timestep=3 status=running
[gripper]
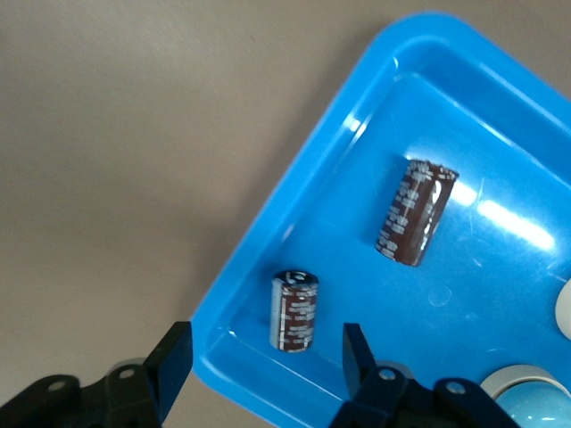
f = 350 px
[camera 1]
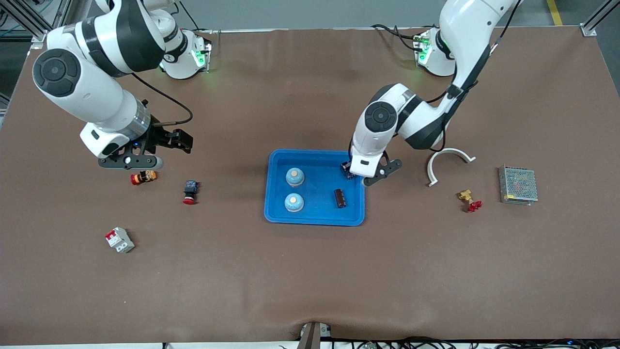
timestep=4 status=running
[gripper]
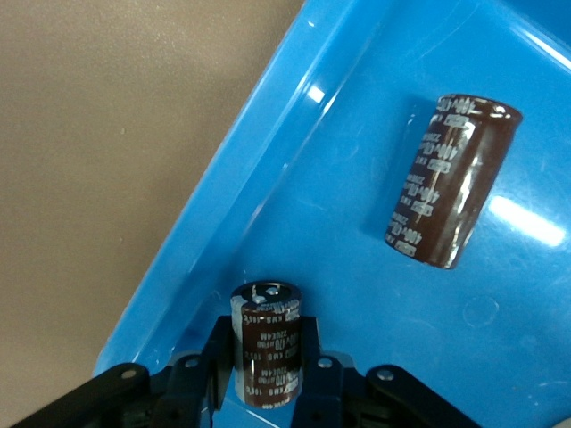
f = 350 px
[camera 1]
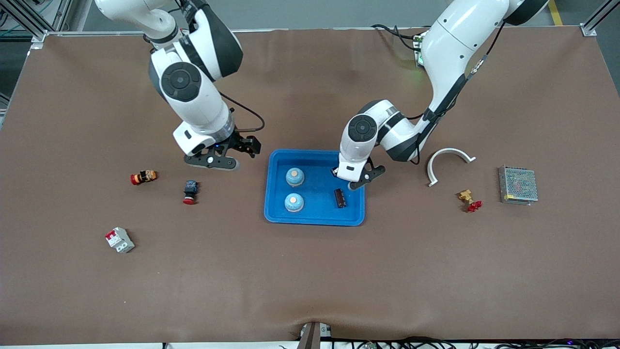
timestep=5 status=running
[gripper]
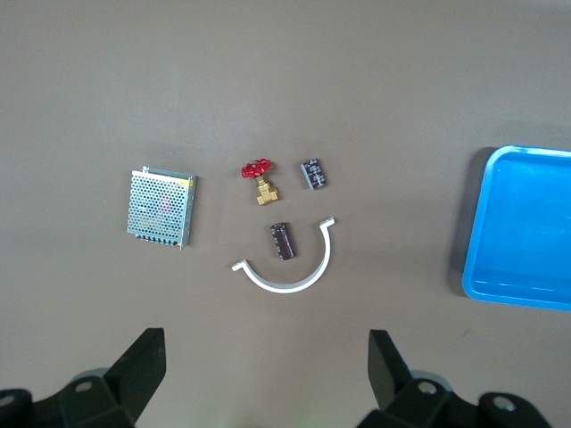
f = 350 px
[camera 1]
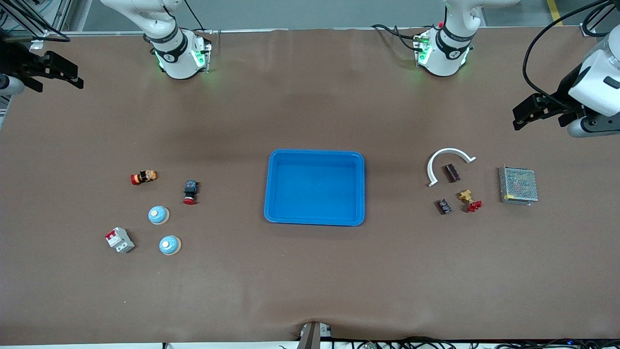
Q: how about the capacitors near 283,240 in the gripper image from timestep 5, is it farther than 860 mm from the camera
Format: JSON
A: {"estimate": false}
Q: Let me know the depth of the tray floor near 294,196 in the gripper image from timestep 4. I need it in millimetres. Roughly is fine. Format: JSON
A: {"estimate_mm": 152}
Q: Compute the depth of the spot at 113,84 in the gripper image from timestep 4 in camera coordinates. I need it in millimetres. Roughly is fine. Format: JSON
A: {"estimate_mm": 148}
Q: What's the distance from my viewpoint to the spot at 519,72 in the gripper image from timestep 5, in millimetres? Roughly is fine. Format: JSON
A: {"estimate_mm": 556}
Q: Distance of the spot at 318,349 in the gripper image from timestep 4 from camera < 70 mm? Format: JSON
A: {"estimate": false}
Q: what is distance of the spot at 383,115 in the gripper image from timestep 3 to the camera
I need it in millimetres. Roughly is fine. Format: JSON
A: {"estimate_mm": 216}
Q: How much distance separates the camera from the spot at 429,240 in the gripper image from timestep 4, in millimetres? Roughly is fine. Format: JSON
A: {"estimate_mm": 126}
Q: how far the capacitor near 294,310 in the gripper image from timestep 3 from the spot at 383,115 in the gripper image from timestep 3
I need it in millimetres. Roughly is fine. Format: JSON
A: {"estimate_mm": 134}
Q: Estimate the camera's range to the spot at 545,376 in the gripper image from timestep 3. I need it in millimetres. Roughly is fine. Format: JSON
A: {"estimate_mm": 243}
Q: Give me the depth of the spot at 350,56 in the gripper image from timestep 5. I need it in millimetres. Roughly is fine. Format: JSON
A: {"estimate_mm": 566}
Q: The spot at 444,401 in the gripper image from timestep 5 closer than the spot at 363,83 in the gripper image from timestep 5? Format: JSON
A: {"estimate": true}
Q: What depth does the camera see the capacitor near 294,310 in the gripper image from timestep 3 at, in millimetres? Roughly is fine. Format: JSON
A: {"estimate_mm": 216}
